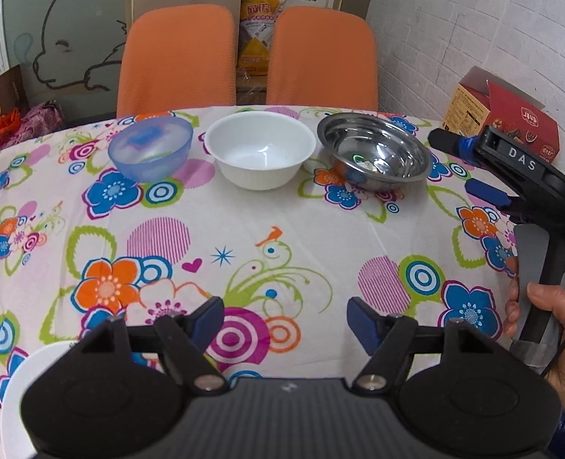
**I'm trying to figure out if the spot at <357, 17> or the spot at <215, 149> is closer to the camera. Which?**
The spot at <215, 149>.

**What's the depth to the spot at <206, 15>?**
Approx. 0.590 metres.

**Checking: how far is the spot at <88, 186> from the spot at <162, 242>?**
Approx. 0.146 metres.

